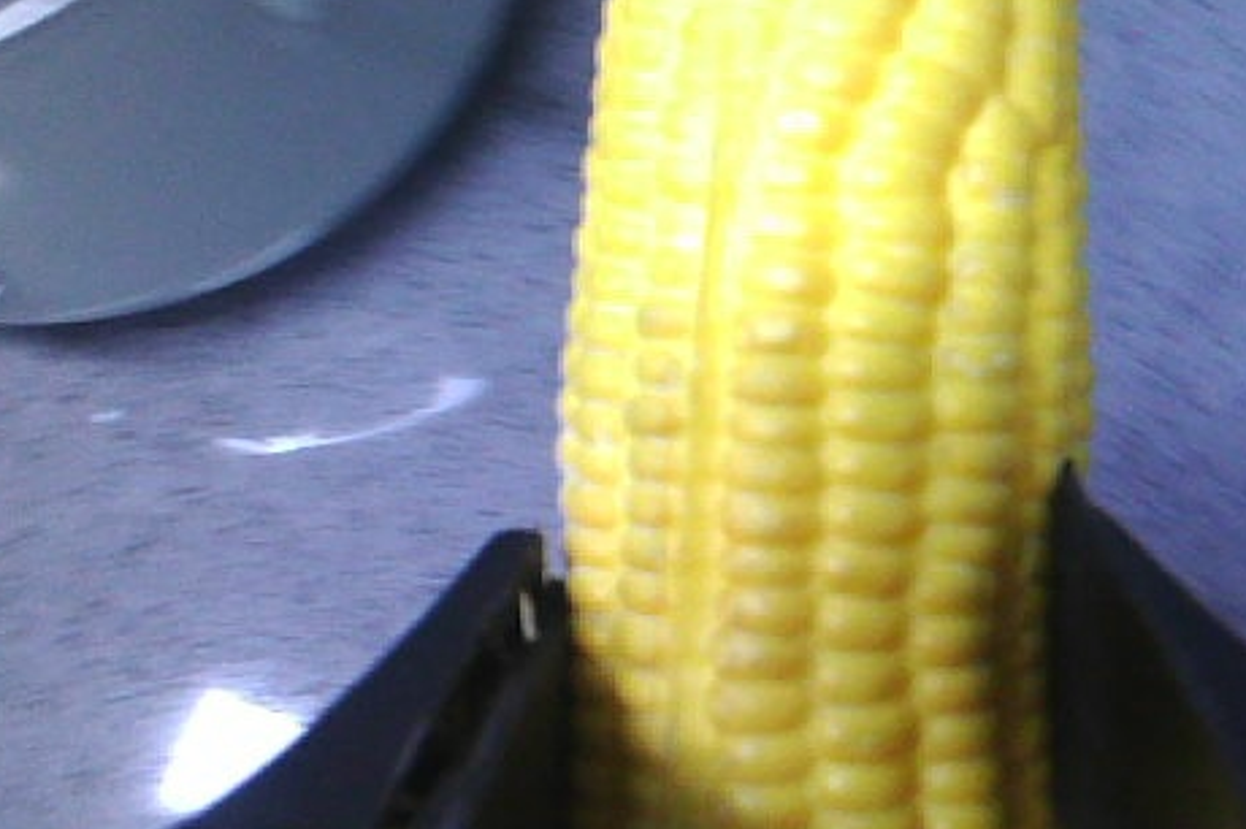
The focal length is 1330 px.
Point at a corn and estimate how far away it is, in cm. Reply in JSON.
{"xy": [830, 377], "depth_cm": 9.8}
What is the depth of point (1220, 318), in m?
0.358
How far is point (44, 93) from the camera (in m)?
0.266
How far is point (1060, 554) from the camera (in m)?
0.101
